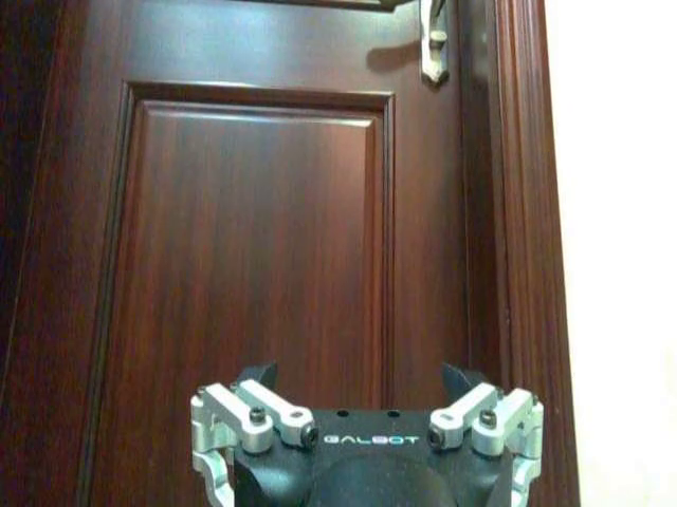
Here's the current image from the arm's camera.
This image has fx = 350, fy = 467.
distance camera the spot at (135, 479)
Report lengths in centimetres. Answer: 47.5cm.
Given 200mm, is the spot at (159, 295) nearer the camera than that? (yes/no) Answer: No.
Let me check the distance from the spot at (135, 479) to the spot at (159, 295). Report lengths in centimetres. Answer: 19.4cm.
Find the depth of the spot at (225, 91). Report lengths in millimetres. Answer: 562mm.
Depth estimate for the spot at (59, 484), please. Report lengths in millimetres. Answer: 465mm.
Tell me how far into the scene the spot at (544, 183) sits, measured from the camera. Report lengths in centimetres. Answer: 43.7cm.
